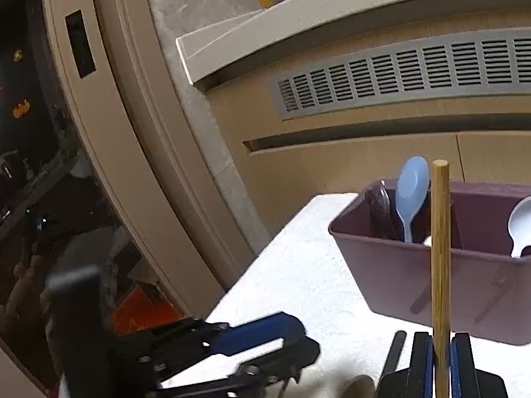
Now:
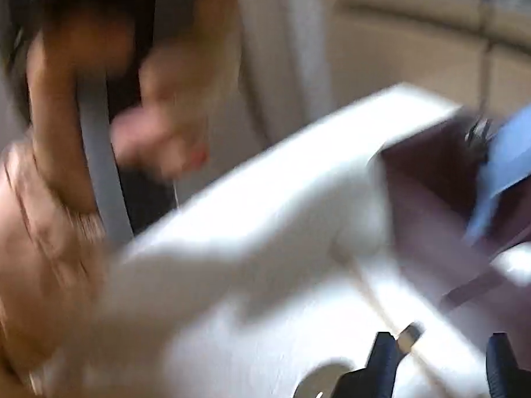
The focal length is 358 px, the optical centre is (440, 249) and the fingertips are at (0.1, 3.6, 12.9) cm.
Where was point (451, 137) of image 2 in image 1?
[371, 199]
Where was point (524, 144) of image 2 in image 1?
[414, 184]
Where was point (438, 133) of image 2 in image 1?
[362, 200]
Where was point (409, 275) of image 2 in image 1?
[378, 308]
